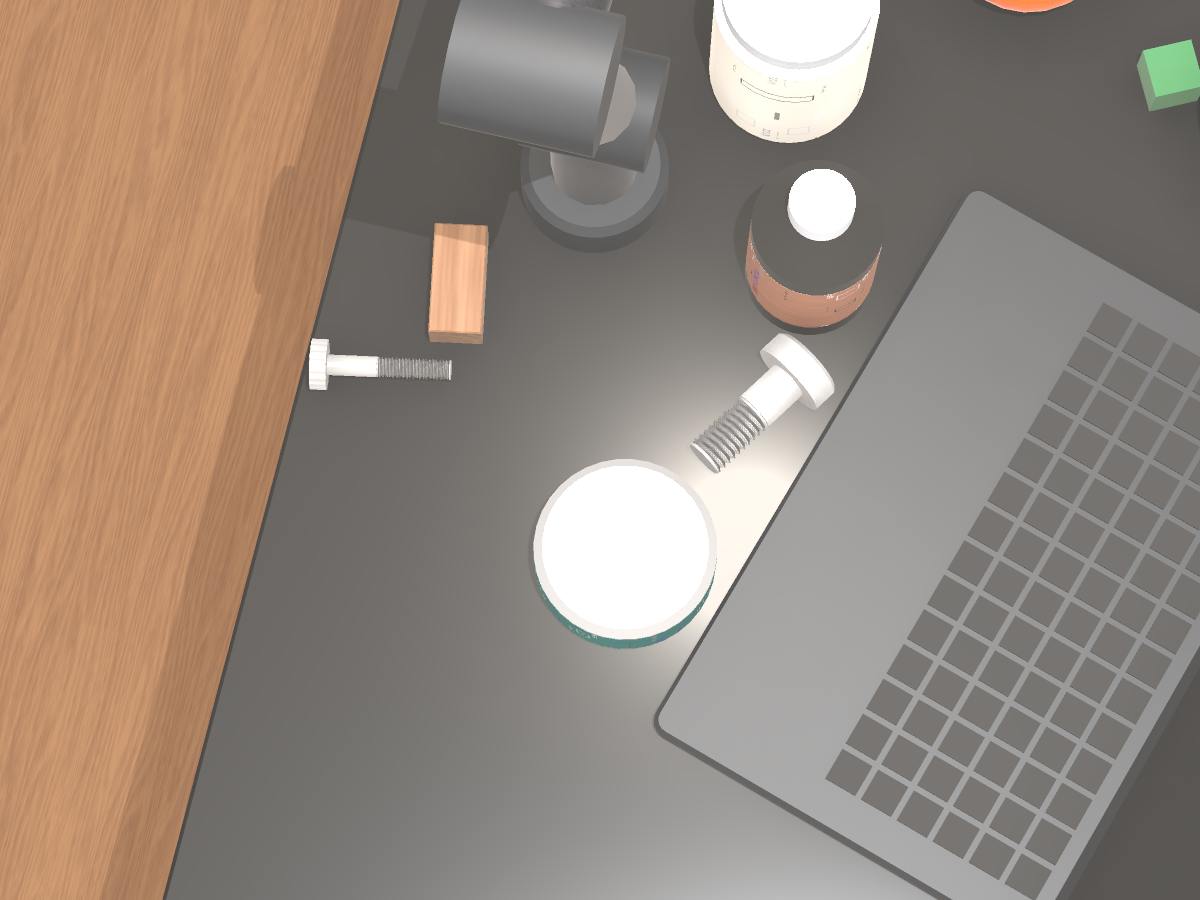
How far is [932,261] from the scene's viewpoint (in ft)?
6.42

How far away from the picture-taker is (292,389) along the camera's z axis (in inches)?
104.00

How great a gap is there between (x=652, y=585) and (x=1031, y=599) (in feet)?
0.58

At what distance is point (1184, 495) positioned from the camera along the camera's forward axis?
193.1cm

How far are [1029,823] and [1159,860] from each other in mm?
76

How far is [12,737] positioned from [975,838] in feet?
2.89

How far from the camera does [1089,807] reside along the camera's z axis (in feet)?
6.24

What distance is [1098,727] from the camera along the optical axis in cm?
190.8

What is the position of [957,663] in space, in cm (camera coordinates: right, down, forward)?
(16.6, 9.9, 191.5)

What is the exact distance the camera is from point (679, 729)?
6.264ft

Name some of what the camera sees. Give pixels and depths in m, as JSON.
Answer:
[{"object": "laptop", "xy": [984, 588], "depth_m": 1.922}, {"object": "can", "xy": [625, 553], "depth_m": 1.903}]

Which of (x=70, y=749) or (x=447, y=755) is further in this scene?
(x=70, y=749)

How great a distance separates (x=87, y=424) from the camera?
2.64m

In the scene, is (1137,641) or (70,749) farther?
(70,749)

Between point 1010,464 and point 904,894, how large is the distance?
0.680 ft

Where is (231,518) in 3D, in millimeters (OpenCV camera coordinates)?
(-234, 44, 2624)

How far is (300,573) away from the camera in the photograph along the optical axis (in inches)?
76.28
